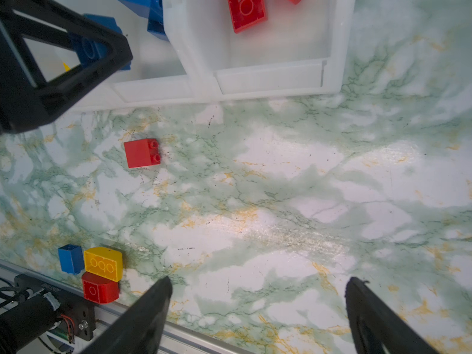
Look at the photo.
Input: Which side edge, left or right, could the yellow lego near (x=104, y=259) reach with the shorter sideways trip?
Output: left
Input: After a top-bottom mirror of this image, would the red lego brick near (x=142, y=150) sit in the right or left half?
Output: left
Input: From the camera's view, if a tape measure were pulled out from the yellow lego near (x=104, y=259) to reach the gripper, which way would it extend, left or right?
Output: right
